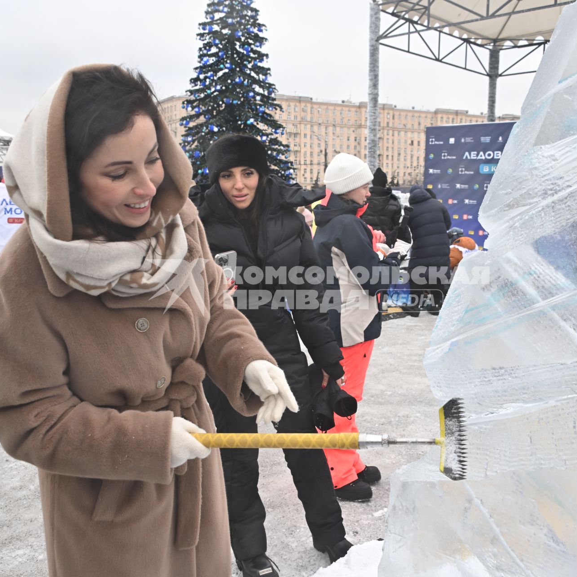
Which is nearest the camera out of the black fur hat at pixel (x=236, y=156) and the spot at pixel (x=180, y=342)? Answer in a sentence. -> The spot at pixel (x=180, y=342) is nearer.
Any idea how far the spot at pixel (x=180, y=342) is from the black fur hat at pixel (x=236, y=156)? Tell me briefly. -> Roughly 0.98 meters.
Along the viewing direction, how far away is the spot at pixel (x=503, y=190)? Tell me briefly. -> Maybe 1.49 meters.
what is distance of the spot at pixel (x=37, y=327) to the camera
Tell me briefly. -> 1.28 meters from the camera.
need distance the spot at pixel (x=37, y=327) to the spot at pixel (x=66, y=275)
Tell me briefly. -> About 0.11 meters apart.
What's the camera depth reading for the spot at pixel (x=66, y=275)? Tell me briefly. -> Looks like 1.29 meters.
